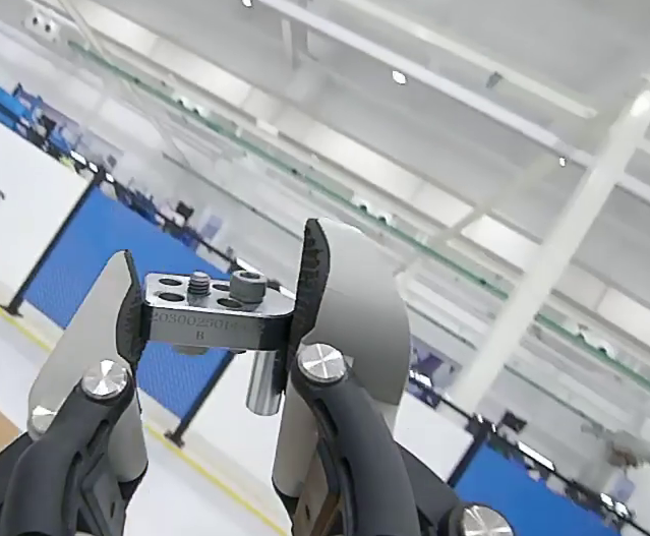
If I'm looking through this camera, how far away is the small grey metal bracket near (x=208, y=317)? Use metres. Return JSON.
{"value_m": 0.111}
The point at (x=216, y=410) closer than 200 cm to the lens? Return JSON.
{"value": false}
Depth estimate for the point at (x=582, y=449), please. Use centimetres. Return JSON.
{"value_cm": 460.3}
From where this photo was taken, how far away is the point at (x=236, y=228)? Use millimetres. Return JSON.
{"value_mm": 5234}
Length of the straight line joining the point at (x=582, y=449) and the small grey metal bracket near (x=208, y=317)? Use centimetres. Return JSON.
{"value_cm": 522.7}
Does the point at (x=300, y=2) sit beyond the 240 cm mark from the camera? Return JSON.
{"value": true}
